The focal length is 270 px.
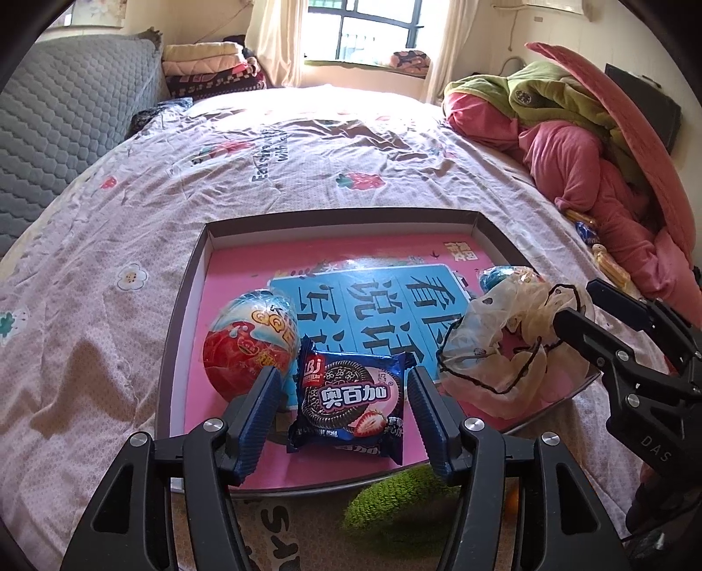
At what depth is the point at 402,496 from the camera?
0.273 ft

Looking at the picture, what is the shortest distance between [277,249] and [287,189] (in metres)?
0.13

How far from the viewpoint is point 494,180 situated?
1.466ft

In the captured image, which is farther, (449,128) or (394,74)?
(394,74)

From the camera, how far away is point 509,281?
0.15 metres

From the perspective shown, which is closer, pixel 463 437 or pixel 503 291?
pixel 463 437

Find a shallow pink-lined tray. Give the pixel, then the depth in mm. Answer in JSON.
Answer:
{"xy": [184, 307], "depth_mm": 170}

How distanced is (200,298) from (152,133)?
66.6 cm

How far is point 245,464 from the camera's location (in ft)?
0.22

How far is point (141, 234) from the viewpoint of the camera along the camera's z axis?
23.5cm

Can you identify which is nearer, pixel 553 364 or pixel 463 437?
pixel 463 437

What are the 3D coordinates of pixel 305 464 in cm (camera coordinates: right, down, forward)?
(-2.3, 8.9, 12.8)

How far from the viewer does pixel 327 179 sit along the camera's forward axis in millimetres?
354

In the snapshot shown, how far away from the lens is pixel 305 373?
0.463 ft

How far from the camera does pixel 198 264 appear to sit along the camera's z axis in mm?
204

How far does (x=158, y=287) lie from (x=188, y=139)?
0.46 m

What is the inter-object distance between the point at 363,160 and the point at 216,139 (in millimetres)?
312

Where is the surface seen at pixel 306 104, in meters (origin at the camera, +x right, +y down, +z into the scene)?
(-0.128, -0.620, 0.686)
